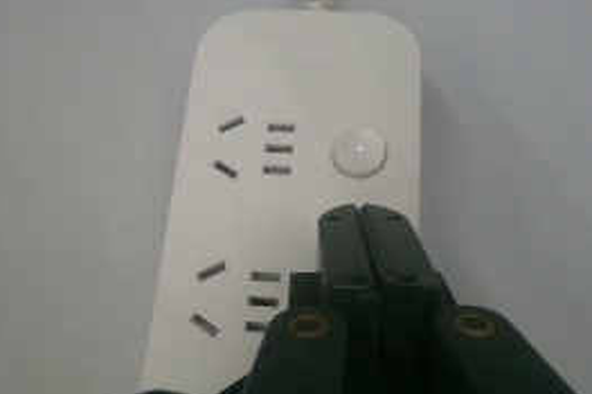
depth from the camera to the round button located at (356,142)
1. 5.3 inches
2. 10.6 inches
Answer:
1
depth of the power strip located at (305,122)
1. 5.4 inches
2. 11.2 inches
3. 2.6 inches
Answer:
1
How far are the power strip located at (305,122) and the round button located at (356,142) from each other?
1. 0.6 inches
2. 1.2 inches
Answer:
1
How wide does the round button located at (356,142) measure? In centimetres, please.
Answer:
1.5 centimetres
